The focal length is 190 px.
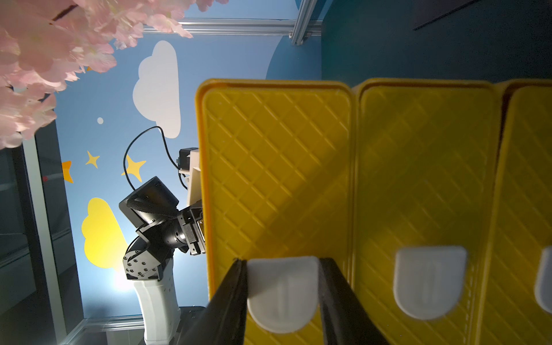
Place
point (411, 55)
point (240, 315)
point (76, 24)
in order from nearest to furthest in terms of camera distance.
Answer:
point (240, 315)
point (76, 24)
point (411, 55)

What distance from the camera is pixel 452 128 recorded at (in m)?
0.09

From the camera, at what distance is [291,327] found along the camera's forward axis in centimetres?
8.4

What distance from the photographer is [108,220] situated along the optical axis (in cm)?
74.0

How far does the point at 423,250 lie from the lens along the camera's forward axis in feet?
0.30

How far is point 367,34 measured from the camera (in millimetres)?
356

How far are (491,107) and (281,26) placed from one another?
27.54 inches

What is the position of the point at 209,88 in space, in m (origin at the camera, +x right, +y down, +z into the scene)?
(-0.029, -0.031, 0.085)

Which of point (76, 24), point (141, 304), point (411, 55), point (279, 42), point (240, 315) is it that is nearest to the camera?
point (240, 315)

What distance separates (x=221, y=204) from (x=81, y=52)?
0.23 m

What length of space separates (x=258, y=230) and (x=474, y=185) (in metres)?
0.11

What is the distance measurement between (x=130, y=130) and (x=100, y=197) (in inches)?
10.52

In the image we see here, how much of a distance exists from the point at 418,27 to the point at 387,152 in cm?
24.8

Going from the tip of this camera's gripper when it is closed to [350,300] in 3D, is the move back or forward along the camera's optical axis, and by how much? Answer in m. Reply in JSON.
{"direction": "back", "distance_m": 0.027}

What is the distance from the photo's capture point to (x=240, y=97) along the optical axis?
8.5 centimetres

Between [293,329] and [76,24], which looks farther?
[76,24]

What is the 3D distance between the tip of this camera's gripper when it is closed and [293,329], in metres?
0.02

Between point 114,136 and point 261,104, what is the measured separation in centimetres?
85.5

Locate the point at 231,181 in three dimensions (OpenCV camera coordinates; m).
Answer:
(-0.021, 0.007, 0.089)

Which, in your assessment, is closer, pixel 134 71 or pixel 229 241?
pixel 229 241

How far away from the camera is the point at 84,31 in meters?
0.18

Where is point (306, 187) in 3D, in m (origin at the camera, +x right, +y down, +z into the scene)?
(0.014, 0.010, 0.091)

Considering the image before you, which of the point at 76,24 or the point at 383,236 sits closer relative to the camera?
the point at 383,236

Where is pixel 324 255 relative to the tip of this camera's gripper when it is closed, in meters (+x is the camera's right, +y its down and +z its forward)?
(0.019, -0.009, 0.000)

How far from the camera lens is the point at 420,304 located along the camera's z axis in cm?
9.4

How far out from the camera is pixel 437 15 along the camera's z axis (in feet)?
0.70

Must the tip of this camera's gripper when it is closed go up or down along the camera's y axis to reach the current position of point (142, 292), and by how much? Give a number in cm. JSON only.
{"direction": "down", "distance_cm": 20.3}
